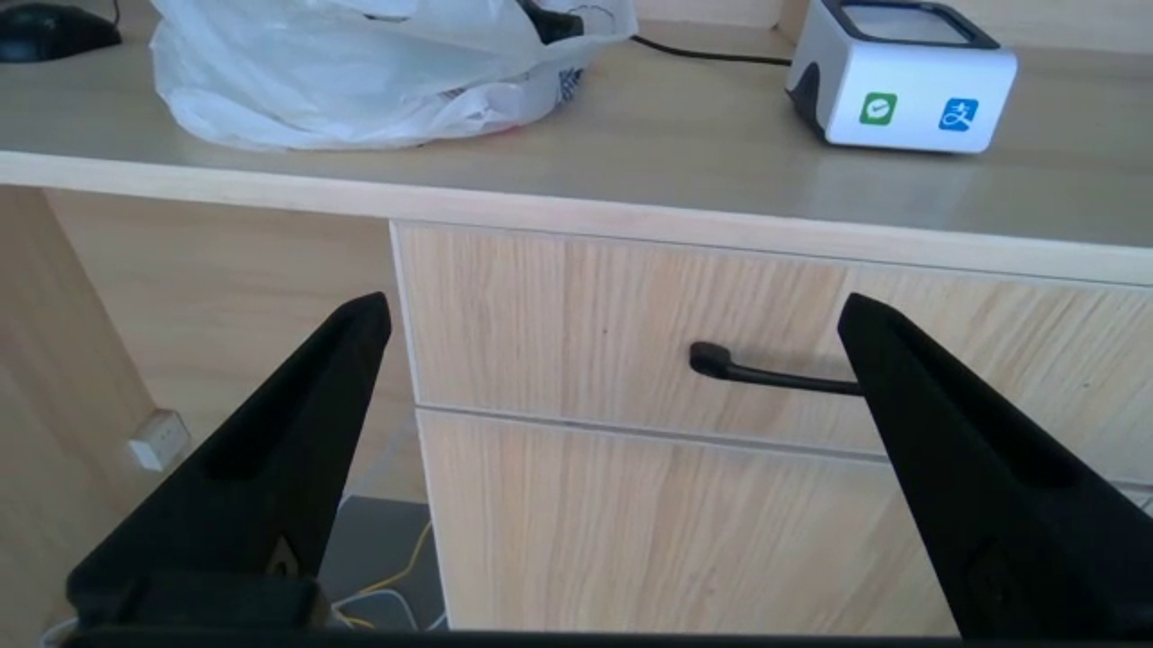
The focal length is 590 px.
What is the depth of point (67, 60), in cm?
41.7
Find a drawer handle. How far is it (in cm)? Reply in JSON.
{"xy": [710, 359], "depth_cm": 32.1}
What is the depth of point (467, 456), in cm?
41.0
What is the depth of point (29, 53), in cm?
42.1
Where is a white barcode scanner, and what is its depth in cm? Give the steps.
Location: (903, 74)
Edges: (792, 67), (1011, 82)
Size in the image = sqrt((1011 - 792)^2 + (82 - 67)^2) = 220 px
Physical size: about 12.7 cm
Depth = focal length * physical size / size in the image = 590 * 12.7 / 220 = 34.1 cm
